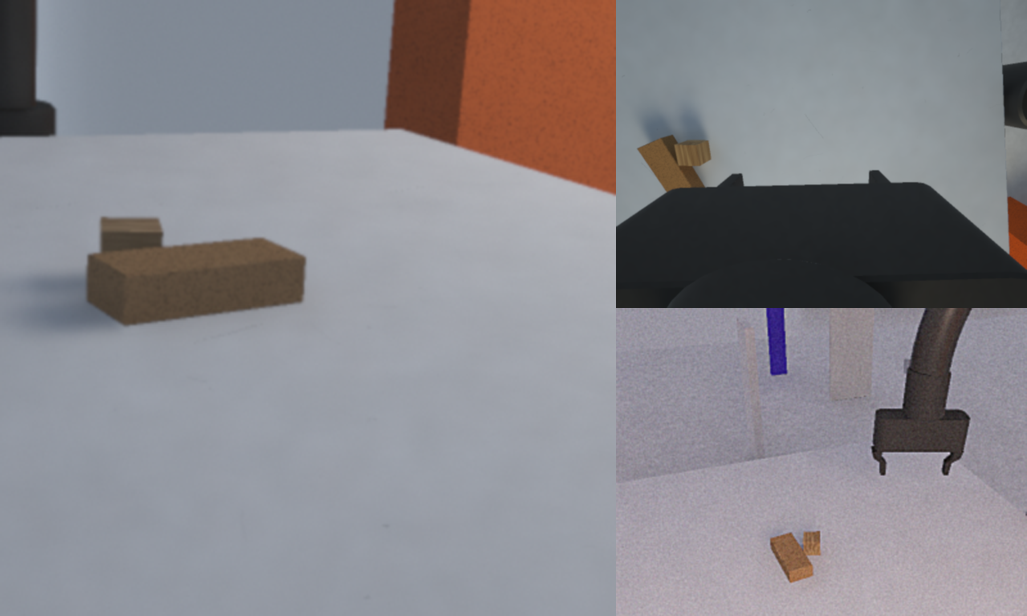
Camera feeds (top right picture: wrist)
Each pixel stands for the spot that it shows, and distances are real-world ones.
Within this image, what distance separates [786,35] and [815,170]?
18.2cm

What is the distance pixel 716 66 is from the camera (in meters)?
0.264

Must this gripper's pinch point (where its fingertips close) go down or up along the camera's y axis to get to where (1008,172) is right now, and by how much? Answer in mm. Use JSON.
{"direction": "down", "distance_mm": 73}

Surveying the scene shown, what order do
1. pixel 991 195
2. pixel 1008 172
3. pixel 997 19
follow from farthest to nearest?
pixel 1008 172 > pixel 991 195 > pixel 997 19

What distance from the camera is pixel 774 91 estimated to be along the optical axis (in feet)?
0.890

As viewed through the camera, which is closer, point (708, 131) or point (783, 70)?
point (783, 70)

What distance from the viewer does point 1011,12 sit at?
85.3 cm

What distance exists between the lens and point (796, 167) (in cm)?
30.2

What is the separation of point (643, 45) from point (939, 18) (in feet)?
1.209

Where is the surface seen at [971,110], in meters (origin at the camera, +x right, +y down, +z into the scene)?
(0.200, -0.058, 0.271)

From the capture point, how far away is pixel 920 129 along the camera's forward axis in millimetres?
280

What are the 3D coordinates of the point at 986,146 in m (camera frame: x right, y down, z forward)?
(0.230, -0.011, 0.284)

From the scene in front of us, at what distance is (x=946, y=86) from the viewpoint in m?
0.263

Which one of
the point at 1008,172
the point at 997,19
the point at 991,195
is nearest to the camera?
the point at 997,19

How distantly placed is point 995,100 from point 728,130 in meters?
0.363

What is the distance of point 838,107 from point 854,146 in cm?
6.0

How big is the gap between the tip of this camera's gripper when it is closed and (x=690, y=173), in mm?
228

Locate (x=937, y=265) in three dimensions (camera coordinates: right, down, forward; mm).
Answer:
(31, 30, 54)

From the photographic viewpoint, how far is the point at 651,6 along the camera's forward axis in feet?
0.809

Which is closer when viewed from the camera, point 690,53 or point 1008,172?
point 690,53

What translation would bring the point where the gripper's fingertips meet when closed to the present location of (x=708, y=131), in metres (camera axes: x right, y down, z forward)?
(-0.149, -0.052, 0.133)

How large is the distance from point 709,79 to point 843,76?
6.96 inches

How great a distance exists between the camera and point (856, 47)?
25.3cm

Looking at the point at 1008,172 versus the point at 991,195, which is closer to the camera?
the point at 991,195

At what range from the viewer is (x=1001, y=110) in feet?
0.885

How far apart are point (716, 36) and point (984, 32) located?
328 mm

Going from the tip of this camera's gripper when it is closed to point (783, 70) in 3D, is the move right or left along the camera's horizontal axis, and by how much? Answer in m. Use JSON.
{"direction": "left", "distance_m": 0.038}
